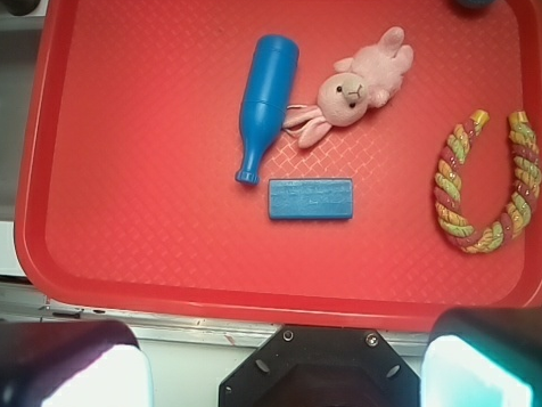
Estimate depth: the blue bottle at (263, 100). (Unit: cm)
Roughly 26.3 centimetres.
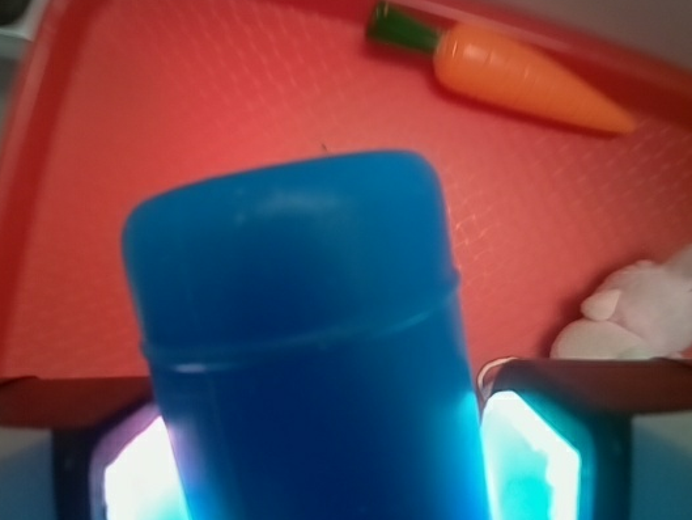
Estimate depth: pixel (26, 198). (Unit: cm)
Roughly 19.1 centimetres.
